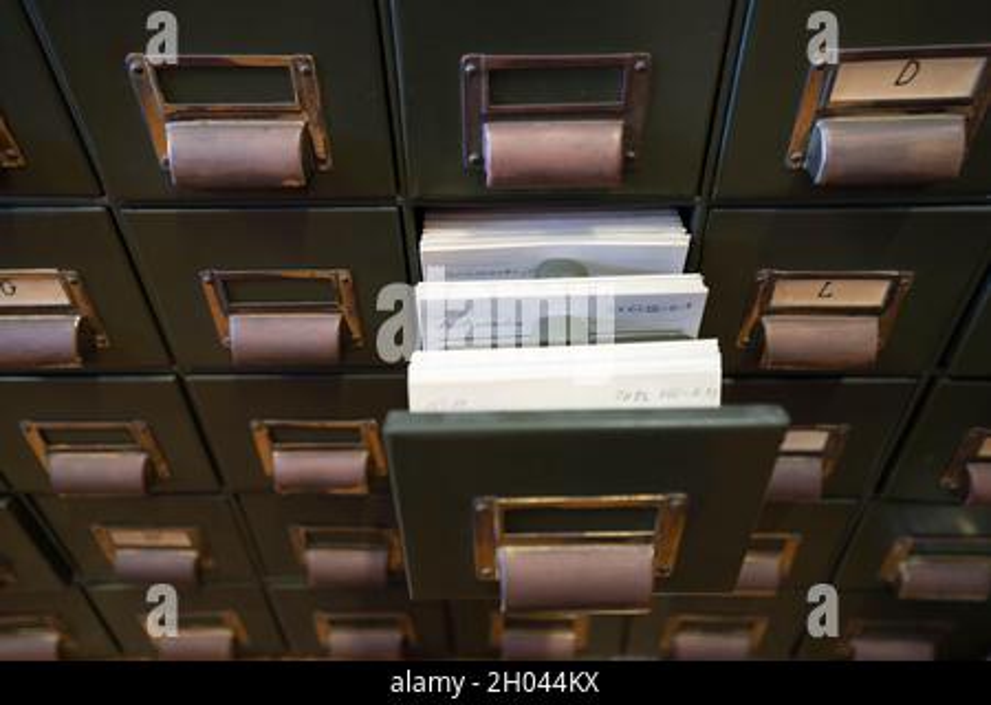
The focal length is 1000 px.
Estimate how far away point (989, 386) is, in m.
0.498
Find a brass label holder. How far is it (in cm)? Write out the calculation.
Position in the image: (567, 538)
Endpoints: (474, 532), (683, 523)
Size in pixels = sqrt((683 - 474)^2 + (532 - 523)^2) = 209 px
True size ≈ 8.7 cm
Depth = focal length * true size / size in pixels = 1000 * 8.7 / 209 = 41.6 cm
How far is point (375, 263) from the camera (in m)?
0.464
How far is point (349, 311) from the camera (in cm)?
48.3
